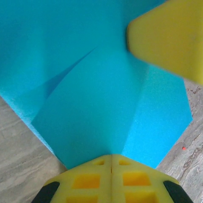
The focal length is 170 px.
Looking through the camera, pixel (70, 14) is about 6.5 cm away.
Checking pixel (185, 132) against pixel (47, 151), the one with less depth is pixel (47, 151).
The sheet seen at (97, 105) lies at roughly 8.0 cm from the camera.
